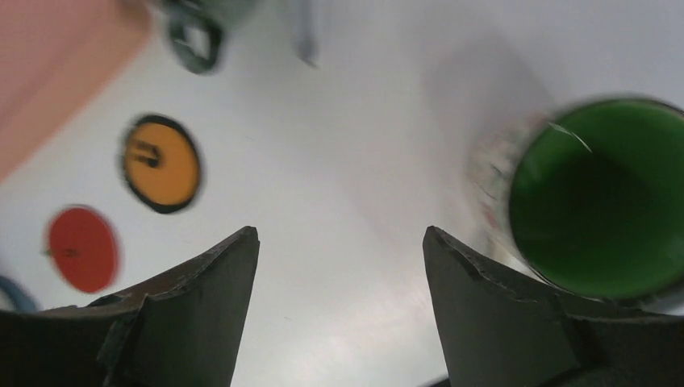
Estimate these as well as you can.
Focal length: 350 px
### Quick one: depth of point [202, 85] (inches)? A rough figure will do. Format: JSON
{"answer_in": 12}

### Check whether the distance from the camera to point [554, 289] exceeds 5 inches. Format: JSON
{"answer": false}

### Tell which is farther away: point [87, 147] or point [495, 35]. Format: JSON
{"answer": "point [87, 147]"}

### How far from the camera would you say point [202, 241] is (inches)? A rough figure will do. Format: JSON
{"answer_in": 13}

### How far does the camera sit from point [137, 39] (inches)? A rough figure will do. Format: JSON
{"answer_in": 12}

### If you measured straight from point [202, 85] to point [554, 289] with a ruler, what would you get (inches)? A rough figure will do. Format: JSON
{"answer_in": 12}

